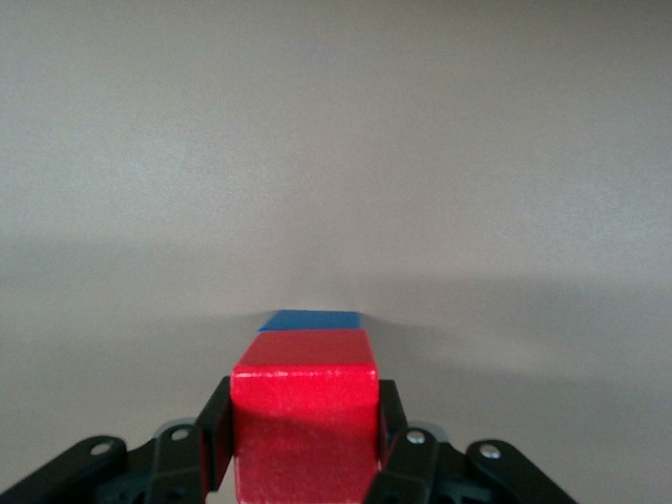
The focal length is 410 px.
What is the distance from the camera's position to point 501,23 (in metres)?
0.224

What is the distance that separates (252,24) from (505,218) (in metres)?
0.182

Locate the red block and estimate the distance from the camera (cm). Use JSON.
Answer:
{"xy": [303, 414], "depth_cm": 13.6}

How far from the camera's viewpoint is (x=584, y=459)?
9.25 inches

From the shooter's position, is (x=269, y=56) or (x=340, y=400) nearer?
(x=340, y=400)

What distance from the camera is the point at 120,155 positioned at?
0.781 ft

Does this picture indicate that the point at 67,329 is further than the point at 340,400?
Yes

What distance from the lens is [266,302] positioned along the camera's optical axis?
23.9 cm

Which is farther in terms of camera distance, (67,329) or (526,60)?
(67,329)

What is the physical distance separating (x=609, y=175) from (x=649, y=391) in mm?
126

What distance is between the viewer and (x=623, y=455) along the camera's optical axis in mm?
234

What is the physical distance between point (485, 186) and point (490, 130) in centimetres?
3.1

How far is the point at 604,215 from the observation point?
0.745 ft

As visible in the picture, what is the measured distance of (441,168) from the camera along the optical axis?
0.754ft

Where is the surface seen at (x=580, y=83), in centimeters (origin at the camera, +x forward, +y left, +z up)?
(22.4, -13.4, 9.5)

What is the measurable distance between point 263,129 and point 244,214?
0.164 ft

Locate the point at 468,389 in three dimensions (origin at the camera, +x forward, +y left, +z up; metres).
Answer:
(0.236, -0.076, -0.079)

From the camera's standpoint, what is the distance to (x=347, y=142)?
0.759 ft
